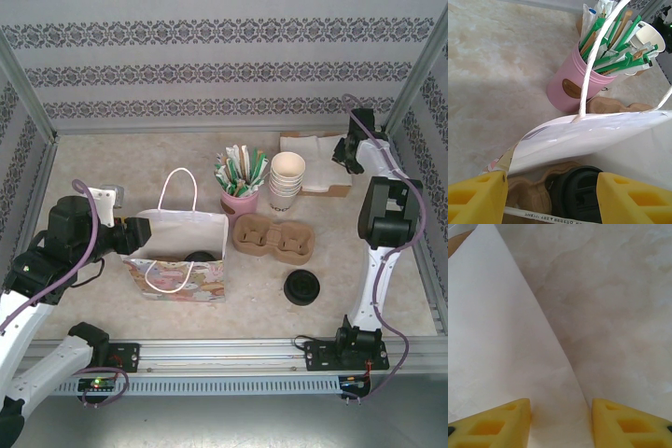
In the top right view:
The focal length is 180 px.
| jaw tips to the brown carrier seen at column 529, row 191 forward along the tool axis (centimeters) | 15 |
| horizontal and vertical fingertip correction for the takeout coffee seen at column 576, row 191 (centimeters; use signs: + is right and up) | 3, -13 |
| the brown carrier seen at column 529, row 191 vertical displacement from TCP boresight, wrist camera (centimeters; count up as positive) | -18 |
| the brown carrier seen at column 529, row 191 L/R of the jaws | left |
| the takeout coffee seen at column 576, row 191 offset from the fingertips along pointing direction (centimeters) | 11 |
